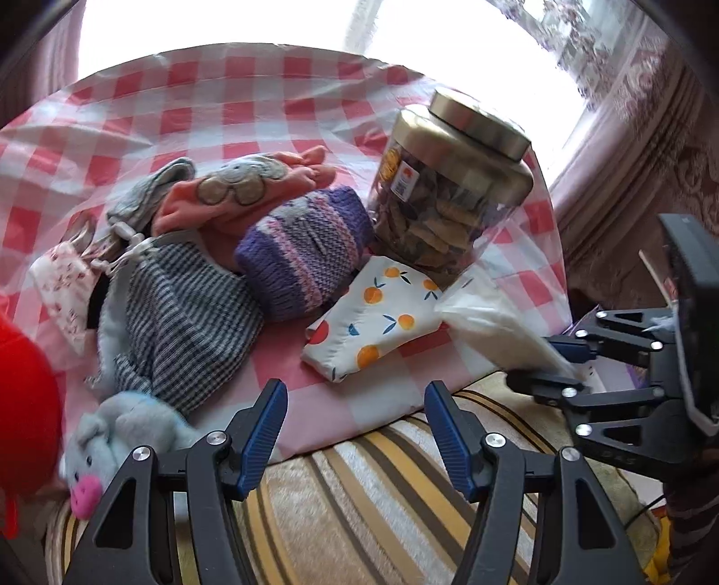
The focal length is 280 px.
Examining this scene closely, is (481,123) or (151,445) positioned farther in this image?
(481,123)

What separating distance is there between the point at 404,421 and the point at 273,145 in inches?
16.22

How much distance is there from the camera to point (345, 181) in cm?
33.8

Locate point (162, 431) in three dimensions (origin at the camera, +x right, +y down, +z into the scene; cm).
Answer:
(-8.2, 5.2, 8.9)

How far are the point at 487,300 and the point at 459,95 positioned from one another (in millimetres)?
186

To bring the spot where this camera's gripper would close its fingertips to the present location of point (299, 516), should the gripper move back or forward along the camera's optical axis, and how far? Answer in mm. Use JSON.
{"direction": "back", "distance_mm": 21}

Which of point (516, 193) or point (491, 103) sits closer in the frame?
point (516, 193)

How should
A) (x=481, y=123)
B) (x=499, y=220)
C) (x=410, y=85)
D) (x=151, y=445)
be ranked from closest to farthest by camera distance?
1. (x=151, y=445)
2. (x=481, y=123)
3. (x=499, y=220)
4. (x=410, y=85)

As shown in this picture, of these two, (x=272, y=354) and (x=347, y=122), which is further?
(x=347, y=122)

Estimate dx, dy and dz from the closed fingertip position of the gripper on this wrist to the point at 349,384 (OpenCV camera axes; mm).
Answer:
(-3, 18, 63)

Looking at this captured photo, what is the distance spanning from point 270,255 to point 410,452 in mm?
151

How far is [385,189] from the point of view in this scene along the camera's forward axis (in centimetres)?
23.0

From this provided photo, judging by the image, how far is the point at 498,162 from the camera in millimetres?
167

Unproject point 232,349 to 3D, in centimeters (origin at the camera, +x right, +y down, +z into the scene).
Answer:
(-7.5, 2.5, 15.9)

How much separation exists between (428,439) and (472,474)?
0.341 feet

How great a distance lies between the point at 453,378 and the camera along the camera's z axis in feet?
0.718

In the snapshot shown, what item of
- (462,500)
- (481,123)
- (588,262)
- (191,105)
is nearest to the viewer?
(462,500)

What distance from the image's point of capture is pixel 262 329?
0.634 ft

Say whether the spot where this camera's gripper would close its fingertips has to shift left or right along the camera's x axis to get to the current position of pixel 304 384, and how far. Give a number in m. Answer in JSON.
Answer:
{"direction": "left", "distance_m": 0.034}

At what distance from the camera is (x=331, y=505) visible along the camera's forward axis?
0.117 meters

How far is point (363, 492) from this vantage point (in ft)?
0.412

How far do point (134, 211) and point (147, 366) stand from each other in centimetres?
14.1

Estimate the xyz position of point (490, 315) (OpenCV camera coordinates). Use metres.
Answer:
(0.076, 0.003, 0.143)

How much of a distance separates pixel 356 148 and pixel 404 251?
0.280m

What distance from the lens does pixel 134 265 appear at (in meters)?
0.135

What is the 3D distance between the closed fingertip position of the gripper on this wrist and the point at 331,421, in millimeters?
62

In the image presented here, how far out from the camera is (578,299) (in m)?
1.460
